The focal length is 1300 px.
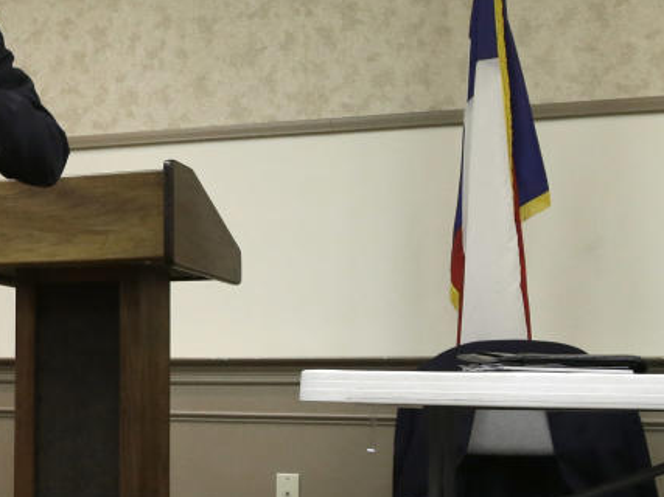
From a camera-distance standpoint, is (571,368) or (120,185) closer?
(571,368)

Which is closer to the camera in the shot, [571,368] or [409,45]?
[571,368]

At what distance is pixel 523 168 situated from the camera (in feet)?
11.7

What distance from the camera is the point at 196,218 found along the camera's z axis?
2.82m

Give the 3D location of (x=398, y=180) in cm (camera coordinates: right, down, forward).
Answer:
(19, -20, 391)

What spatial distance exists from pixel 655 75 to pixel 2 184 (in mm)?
1914

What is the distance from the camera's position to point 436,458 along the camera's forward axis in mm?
2195

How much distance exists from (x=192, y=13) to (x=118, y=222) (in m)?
1.64

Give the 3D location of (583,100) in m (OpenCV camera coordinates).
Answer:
(0.71, -0.42, 3.80)

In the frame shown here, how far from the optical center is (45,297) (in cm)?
293

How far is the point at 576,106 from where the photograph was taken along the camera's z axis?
12.4ft

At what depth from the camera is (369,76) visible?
398cm

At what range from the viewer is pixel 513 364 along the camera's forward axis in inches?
85.4

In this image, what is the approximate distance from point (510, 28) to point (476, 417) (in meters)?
1.17

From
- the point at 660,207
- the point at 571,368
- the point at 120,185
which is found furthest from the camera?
the point at 660,207

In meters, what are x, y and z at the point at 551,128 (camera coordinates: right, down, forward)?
(0.62, -0.34, 3.81)

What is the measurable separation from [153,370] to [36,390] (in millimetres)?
290

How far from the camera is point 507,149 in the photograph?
11.6 ft

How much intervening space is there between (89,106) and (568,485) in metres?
2.02

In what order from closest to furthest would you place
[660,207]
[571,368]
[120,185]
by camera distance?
[571,368]
[120,185]
[660,207]

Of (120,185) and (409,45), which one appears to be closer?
(120,185)

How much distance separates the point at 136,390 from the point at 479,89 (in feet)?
4.48

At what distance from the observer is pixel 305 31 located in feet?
13.3
